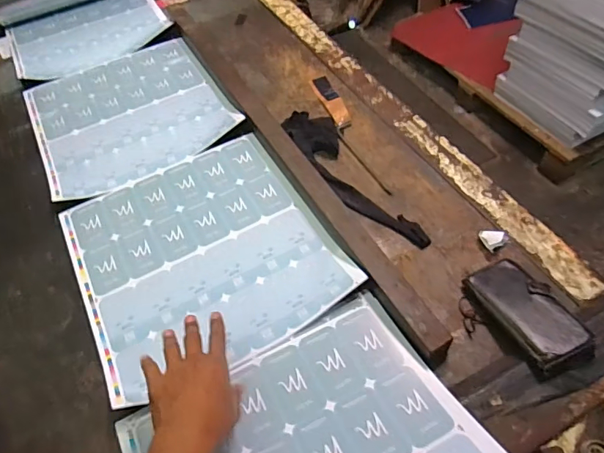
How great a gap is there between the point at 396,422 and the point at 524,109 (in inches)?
64.89

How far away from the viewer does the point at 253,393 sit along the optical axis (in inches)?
22.69

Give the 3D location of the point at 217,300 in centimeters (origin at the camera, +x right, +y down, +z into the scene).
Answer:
(-12.0, 10.5, 66.2)

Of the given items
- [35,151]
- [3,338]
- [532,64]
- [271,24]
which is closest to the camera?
[3,338]

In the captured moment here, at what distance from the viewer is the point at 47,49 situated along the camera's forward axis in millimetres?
1091

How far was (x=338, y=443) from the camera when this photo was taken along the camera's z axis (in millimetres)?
522

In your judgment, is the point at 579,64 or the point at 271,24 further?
the point at 579,64

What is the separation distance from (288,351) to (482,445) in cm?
24.7

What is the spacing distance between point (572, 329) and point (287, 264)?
373 mm

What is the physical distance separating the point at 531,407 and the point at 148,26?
3.663ft

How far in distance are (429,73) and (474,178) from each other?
61.75 inches

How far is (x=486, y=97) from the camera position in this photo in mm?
1959

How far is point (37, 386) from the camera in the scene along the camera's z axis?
616 mm

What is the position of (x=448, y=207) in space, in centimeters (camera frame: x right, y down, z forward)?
(23.1, -3.1, 73.5)

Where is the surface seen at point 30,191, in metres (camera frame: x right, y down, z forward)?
(-0.471, -0.060, 0.811)

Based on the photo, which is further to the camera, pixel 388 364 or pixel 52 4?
pixel 52 4

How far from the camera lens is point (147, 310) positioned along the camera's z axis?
66.1 cm

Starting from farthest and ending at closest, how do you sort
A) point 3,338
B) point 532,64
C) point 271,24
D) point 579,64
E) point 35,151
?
point 532,64 → point 579,64 → point 271,24 → point 35,151 → point 3,338

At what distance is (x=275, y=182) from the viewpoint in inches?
30.99

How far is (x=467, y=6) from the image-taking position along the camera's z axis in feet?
7.683

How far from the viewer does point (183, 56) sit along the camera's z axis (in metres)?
1.034

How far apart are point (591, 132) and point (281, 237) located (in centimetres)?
138.9

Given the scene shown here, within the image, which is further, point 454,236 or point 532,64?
point 532,64
